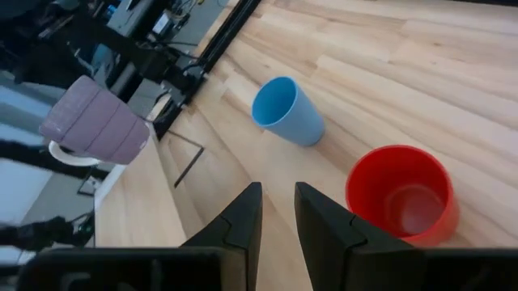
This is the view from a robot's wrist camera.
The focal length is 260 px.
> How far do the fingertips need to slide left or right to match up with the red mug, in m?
Roughly 0.154 metres to the right.
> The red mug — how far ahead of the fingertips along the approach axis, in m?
0.165 metres along the approach axis.
